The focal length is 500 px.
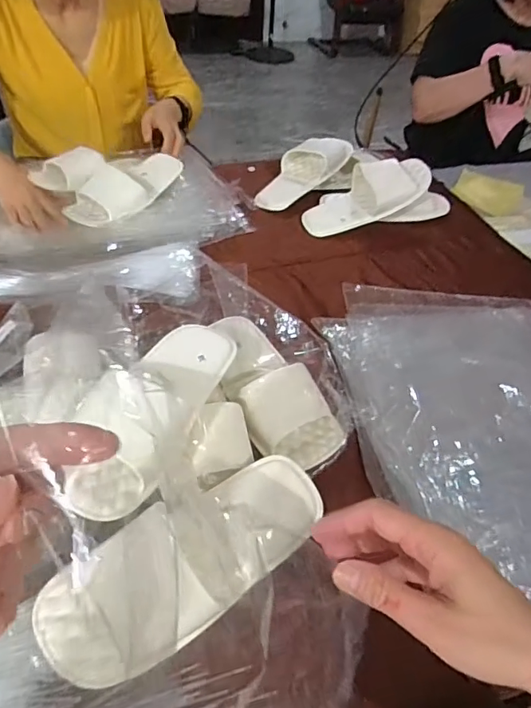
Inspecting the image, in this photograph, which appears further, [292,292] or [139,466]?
[292,292]

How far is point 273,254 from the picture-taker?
851 mm

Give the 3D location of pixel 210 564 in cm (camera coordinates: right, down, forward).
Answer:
(-4.8, 18.0, 43.2)

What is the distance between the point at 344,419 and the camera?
0.561 m

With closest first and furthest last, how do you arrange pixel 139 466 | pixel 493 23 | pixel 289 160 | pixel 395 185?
pixel 139 466 → pixel 395 185 → pixel 289 160 → pixel 493 23

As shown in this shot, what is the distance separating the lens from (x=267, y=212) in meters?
0.913

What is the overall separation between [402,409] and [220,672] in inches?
11.74

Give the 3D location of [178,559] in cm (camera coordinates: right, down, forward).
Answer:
(-7.5, 17.6, 43.1)

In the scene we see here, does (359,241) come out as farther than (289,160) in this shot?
No

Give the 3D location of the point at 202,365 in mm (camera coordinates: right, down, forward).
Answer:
(-67, 12, 542)

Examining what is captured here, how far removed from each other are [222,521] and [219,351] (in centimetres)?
18.9

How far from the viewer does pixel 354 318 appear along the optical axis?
0.621 m

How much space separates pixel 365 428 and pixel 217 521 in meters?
0.190

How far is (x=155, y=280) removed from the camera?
0.742 metres

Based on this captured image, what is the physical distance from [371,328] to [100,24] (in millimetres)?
900

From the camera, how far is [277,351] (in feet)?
2.063

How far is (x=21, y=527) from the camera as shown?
18.6 centimetres

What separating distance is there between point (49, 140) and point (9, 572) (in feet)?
3.827

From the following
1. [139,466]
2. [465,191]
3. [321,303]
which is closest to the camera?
[139,466]

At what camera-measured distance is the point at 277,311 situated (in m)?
0.655

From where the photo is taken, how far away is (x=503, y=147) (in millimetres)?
1598

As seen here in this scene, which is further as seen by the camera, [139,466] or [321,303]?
[321,303]

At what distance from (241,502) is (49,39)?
102.7 cm
